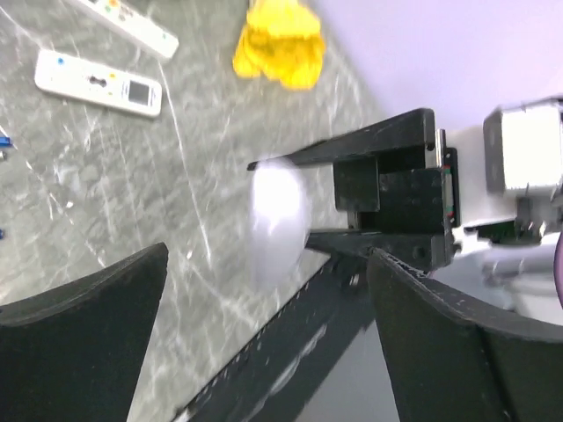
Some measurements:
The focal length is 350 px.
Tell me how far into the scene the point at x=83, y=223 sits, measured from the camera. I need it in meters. It's roughly 0.373m from the lens.
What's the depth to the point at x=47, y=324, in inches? 3.0in or so.
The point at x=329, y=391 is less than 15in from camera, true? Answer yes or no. no
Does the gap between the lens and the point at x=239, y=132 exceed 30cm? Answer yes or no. yes
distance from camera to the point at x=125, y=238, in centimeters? The point at x=125, y=238 sits about 39.3cm away.
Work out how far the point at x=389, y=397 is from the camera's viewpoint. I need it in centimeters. That's 53.6cm.
